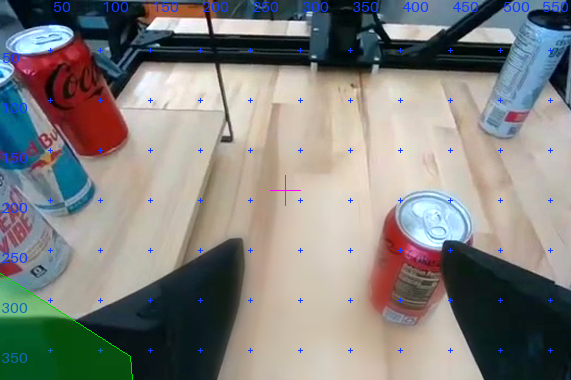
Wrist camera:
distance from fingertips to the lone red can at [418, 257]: 14.3 cm
